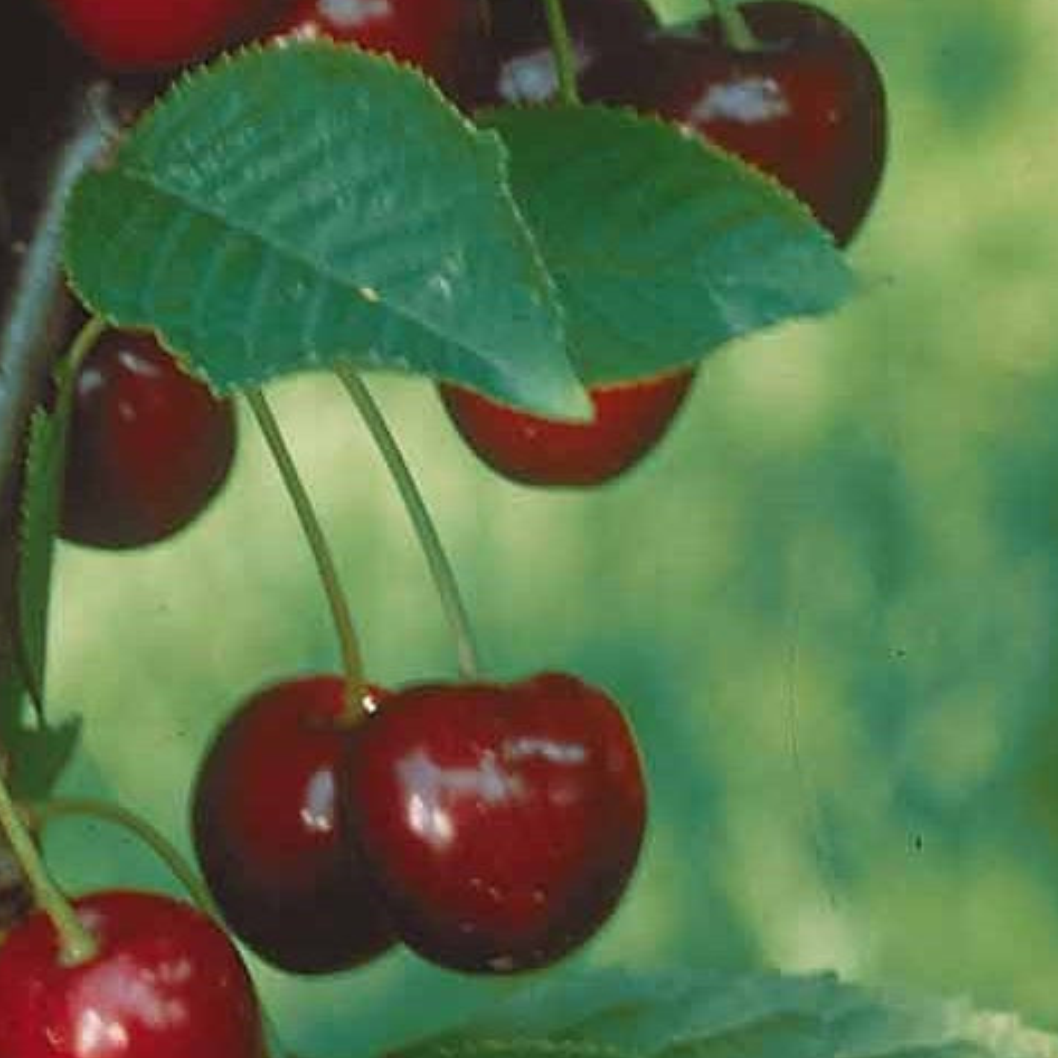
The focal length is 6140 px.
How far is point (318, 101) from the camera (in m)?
0.451
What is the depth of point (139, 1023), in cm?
46.6
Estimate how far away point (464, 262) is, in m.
0.431
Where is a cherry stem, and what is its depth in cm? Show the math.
Location: (419, 524)
Opposite edges: (350, 372), (477, 676)
Size in pixels = sqrt((477 - 350)^2 + (676 - 372)^2) = 329 px
Real size ≈ 2.8 cm
Depth = focal length * real size / size in pixels = 6140 * 2.8 / 329 = 52.3 cm
